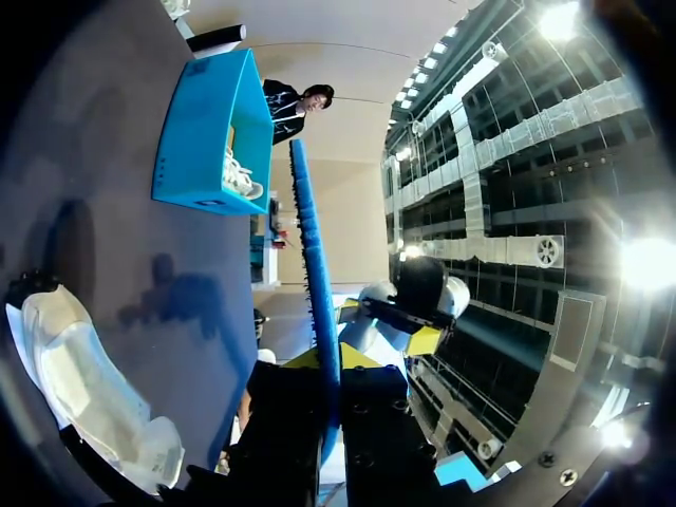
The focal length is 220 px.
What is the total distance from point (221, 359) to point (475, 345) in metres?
5.368

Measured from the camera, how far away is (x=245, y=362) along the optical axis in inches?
30.60

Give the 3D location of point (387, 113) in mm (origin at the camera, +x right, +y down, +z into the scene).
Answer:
(574, -1620, 2063)

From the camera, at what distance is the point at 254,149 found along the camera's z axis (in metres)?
0.614

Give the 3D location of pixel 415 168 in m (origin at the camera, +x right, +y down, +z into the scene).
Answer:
(2.437, -2.756, 6.109)

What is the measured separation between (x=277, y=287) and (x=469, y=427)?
590.4cm

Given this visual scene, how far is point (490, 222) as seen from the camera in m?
3.988

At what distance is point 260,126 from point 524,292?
484.7 centimetres

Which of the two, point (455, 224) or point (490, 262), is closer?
point (490, 262)

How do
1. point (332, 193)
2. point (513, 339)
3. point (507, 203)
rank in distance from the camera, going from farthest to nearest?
point (507, 203)
point (513, 339)
point (332, 193)

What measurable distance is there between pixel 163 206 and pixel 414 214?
6979 mm

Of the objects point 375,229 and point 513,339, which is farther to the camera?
point 513,339

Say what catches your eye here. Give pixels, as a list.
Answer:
- shoe (86, 392)
- insole (315, 275)

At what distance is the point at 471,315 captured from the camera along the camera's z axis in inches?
177.20

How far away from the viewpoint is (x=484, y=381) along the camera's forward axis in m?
3.740

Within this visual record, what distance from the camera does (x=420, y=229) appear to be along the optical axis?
20.643 ft

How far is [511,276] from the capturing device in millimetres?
3517

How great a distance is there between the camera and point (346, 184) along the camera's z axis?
2534mm
